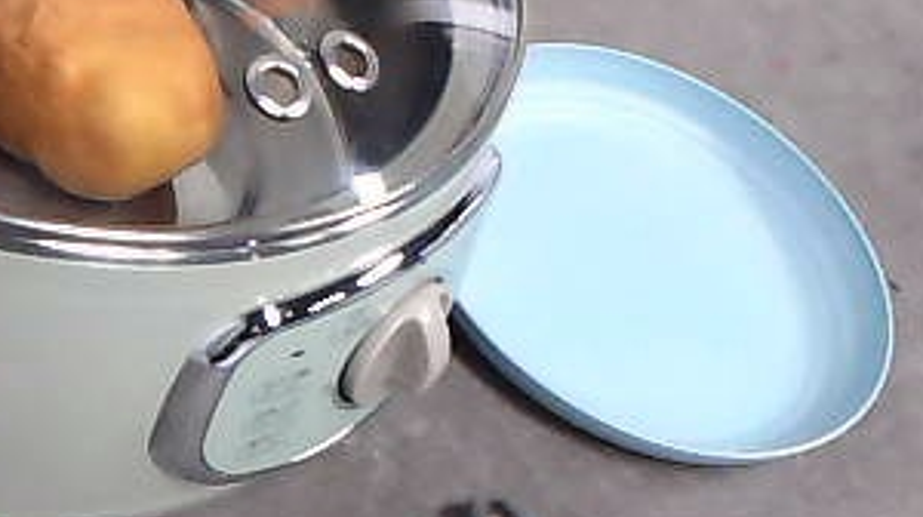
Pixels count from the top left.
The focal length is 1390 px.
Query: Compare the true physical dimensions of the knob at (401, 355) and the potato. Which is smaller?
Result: The knob.
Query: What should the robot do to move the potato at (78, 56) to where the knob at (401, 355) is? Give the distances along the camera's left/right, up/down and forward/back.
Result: Right: 8.4cm, down: 7.7cm, back: 0.7cm.
